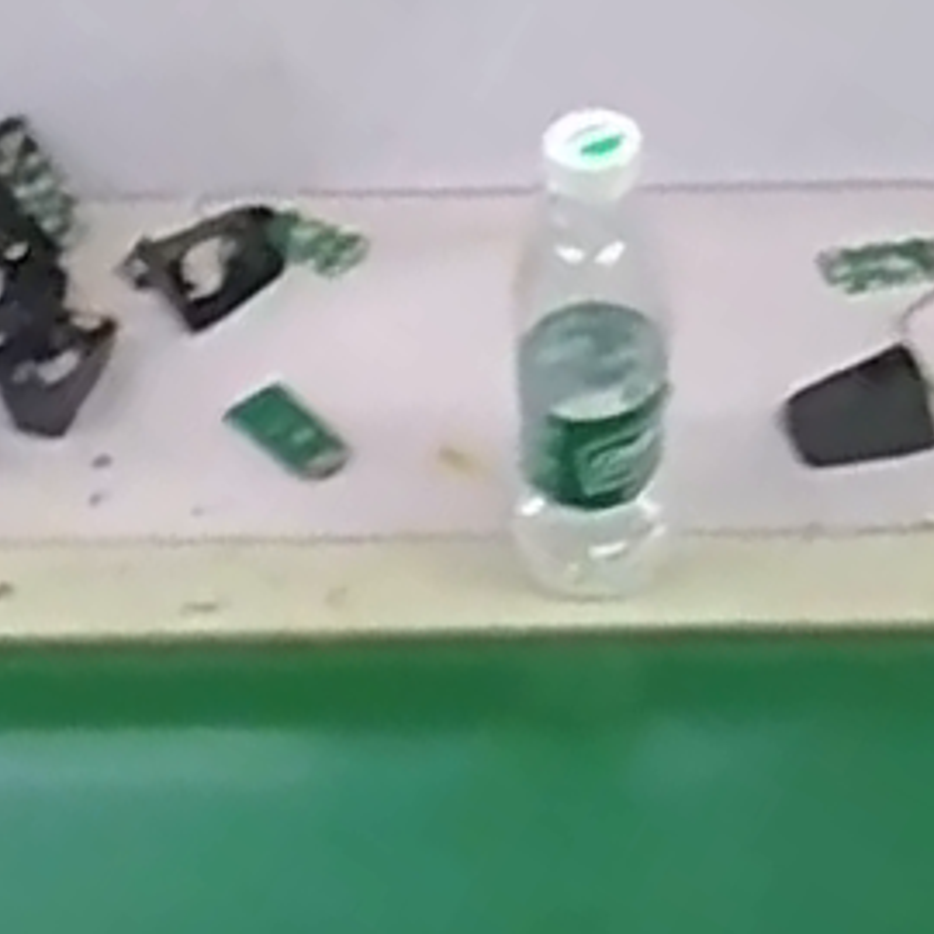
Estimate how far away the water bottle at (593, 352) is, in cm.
79.3
